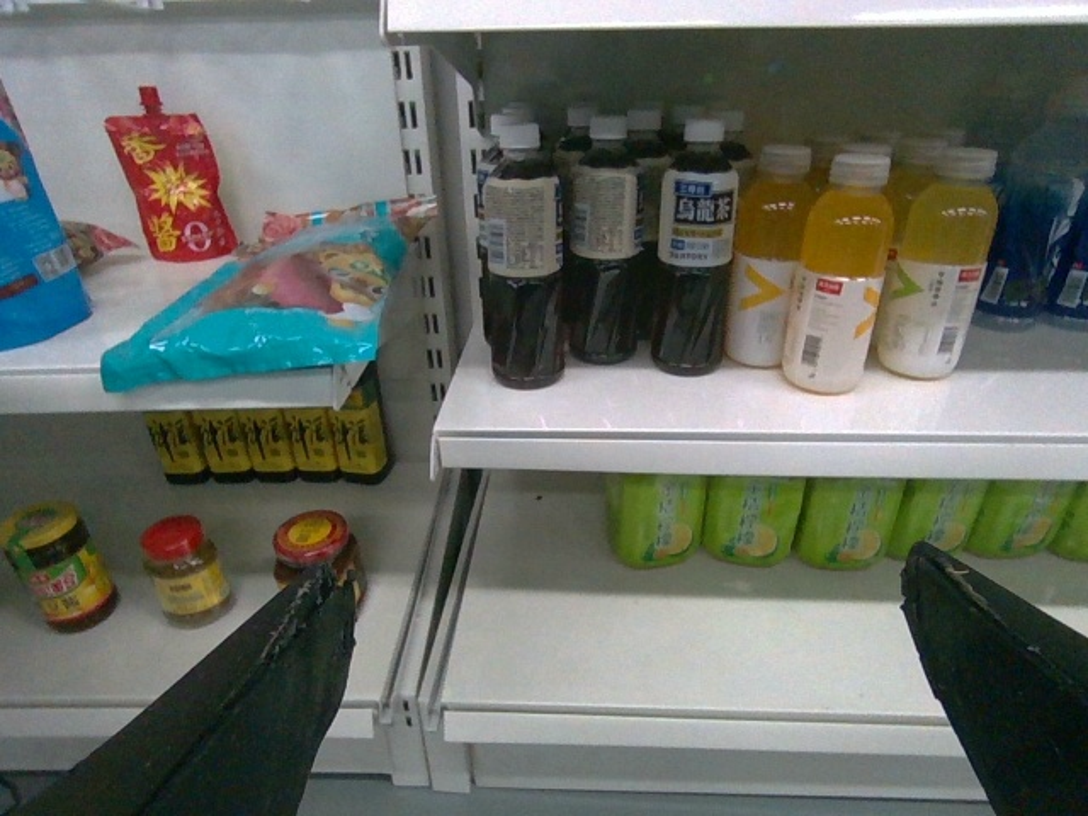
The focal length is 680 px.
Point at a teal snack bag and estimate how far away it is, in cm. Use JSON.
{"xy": [753, 510], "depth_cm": 71.7}
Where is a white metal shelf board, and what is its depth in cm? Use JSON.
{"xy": [787, 424], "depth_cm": 52.6}
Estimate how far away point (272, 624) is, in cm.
8.2
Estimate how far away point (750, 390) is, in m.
0.577
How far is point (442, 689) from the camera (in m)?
0.638
